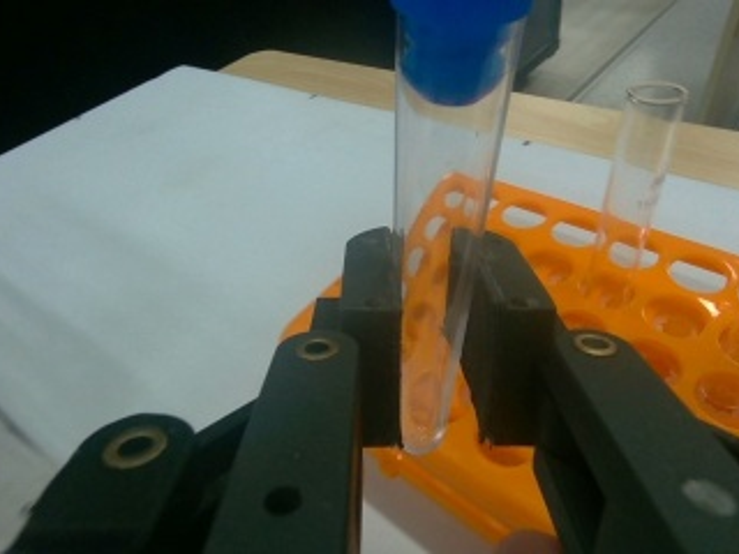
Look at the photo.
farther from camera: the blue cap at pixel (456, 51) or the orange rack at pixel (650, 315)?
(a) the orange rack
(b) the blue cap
a

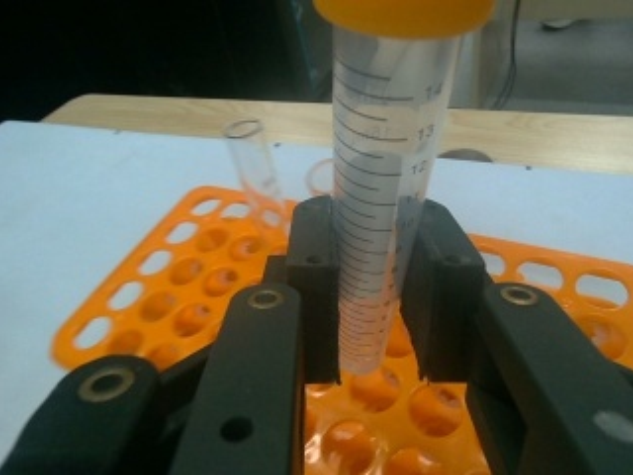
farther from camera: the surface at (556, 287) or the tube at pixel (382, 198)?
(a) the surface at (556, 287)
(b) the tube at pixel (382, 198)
a

